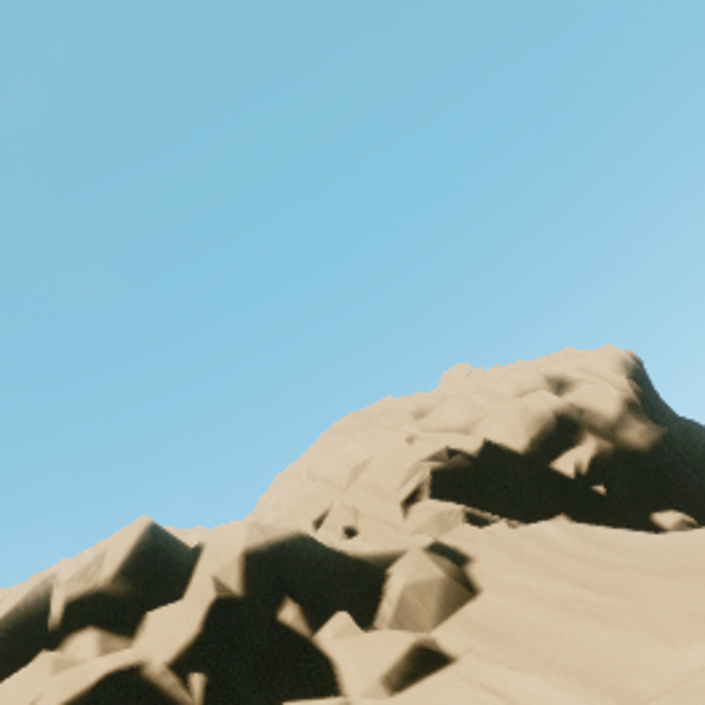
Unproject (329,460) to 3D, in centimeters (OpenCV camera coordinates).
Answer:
(-61, 273, 2031)

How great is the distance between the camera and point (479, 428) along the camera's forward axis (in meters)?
22.0

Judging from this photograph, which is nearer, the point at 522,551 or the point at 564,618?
the point at 564,618

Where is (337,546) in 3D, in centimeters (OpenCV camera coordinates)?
(-29, 338, 1424)

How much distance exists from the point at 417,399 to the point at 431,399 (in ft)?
1.50

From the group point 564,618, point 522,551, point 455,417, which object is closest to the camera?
point 564,618

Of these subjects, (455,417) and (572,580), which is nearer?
(572,580)

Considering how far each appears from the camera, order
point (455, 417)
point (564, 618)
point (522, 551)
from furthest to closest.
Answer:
point (455, 417)
point (522, 551)
point (564, 618)

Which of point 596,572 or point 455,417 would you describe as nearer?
point 596,572

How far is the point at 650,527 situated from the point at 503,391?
6025mm

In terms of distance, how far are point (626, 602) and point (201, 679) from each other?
6208 mm

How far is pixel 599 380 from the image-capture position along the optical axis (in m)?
25.6

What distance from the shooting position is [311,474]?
20259 mm

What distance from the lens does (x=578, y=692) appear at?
10.9m

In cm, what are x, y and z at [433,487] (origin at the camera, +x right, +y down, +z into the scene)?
(168, 304, 1847)

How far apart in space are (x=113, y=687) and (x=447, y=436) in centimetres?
1088

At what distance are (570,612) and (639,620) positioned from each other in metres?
0.97

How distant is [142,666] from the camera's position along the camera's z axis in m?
12.0

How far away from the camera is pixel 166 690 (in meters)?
11.7

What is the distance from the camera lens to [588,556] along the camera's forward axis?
13.5 metres

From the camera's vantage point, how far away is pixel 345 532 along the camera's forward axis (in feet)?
55.0

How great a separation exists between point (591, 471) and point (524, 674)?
32.3ft

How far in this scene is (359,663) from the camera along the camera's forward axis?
12.2 metres
